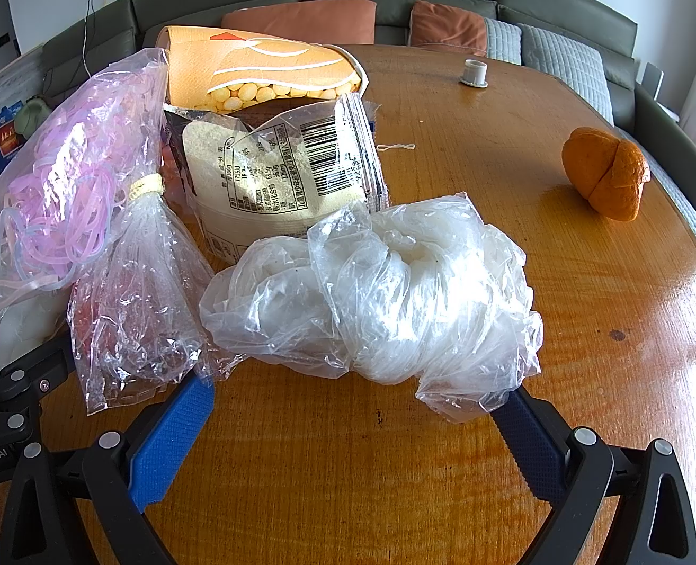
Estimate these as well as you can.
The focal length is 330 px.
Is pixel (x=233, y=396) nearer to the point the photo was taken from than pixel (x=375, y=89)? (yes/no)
yes
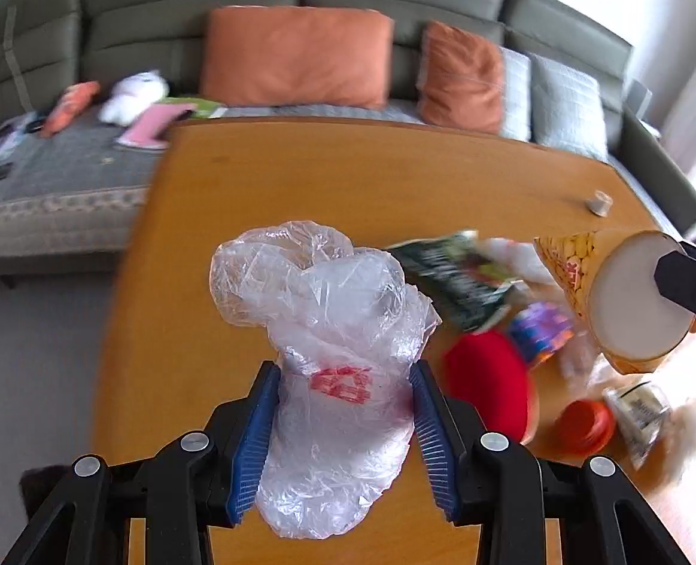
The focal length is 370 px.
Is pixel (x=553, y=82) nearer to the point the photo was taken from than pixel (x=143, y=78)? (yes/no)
no
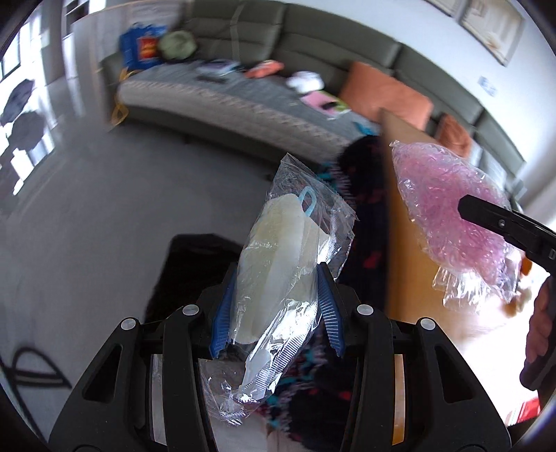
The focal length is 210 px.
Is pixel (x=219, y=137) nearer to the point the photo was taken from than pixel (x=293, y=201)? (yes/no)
no
